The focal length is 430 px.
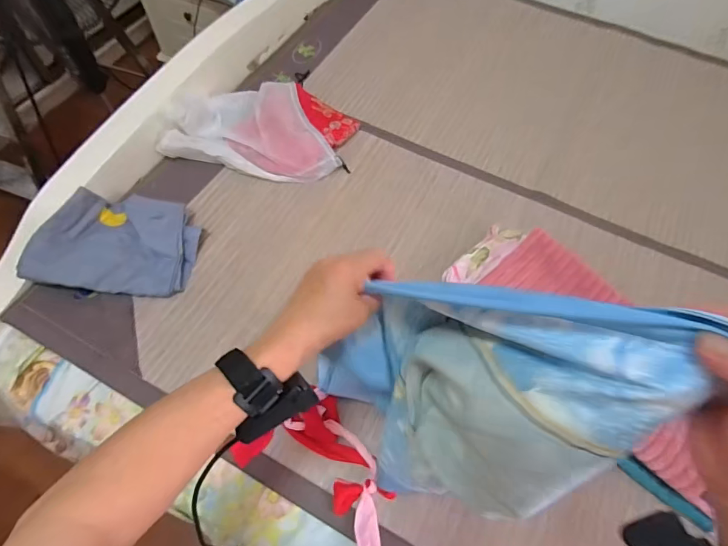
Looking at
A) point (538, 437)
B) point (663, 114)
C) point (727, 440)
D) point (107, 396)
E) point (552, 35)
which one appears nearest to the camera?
point (727, 440)

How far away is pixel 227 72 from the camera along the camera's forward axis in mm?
1004

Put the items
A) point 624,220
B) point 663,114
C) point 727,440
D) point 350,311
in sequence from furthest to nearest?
point 663,114 → point 624,220 → point 350,311 → point 727,440

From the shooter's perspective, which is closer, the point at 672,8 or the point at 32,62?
the point at 672,8

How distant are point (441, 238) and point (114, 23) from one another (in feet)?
4.684

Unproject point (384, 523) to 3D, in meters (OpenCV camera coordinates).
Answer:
(0.030, 0.366, 0.627)

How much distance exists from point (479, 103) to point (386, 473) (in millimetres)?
879

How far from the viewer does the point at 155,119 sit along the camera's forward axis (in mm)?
857

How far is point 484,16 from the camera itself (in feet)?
3.962

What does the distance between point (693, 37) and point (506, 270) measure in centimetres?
115.5

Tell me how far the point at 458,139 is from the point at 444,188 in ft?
0.508

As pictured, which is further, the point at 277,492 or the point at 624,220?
the point at 624,220

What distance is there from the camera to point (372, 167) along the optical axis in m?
0.955

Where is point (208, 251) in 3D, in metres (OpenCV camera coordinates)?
(-0.299, -0.041, 0.821)

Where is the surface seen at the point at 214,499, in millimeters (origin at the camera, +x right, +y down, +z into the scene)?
(-224, 339, 641)

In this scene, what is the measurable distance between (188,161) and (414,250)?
52.6 centimetres

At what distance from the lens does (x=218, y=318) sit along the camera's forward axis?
76.9 centimetres

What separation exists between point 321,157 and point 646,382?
767 mm

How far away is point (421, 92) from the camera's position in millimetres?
1070

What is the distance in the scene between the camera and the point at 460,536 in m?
0.624

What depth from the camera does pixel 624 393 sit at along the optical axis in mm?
259

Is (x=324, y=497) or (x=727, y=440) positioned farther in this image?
(x=324, y=497)

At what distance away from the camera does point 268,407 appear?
377 millimetres
